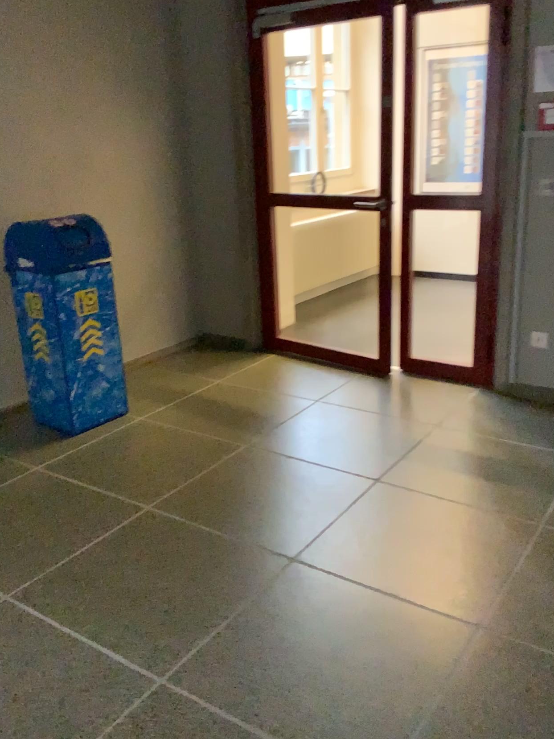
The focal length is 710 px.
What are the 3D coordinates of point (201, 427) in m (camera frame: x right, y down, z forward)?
(-0.40, 0.30, 3.74)

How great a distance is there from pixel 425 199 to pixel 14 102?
2317mm

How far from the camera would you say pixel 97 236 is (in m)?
3.66

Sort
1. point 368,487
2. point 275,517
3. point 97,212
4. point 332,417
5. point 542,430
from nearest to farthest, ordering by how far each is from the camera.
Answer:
point 275,517, point 368,487, point 542,430, point 332,417, point 97,212

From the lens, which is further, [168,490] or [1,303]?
[1,303]

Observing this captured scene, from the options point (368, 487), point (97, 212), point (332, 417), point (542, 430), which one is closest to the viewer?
point (368, 487)

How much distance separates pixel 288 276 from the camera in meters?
4.94

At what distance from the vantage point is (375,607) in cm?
229

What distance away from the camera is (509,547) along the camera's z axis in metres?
2.57

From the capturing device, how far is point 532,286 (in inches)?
148

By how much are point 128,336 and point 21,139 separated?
140 cm

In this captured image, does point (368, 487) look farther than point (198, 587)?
Yes

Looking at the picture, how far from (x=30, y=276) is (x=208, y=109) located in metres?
1.89

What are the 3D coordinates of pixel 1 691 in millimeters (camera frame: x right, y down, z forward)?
(-771, 898, 2030)

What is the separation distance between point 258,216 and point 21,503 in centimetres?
251

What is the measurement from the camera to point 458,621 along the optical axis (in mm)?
2216

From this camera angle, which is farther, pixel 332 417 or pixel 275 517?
pixel 332 417

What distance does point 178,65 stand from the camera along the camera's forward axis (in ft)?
15.0

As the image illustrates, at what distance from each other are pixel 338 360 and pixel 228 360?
2.47 ft

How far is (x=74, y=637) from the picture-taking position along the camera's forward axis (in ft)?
7.29

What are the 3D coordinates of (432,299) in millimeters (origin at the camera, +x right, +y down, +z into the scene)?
(1030, -461, 4653)

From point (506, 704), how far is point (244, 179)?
3592 millimetres

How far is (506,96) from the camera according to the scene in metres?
3.55
